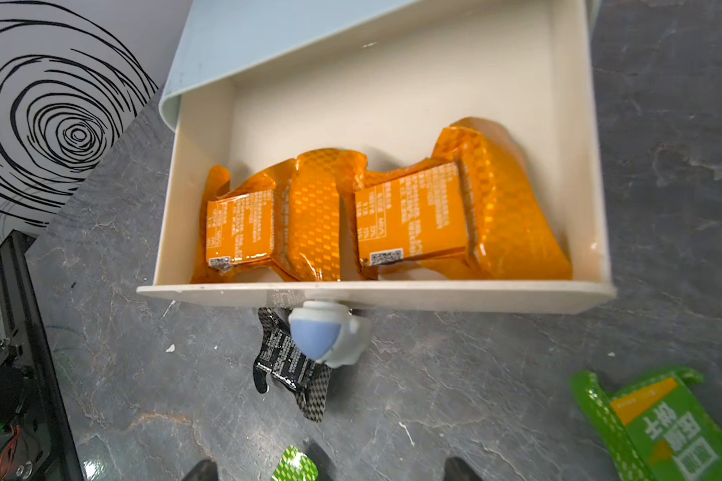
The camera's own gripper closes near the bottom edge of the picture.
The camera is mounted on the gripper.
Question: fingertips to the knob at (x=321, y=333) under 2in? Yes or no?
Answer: yes

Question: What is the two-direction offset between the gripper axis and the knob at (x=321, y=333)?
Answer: 0.2in left and 0.8in up

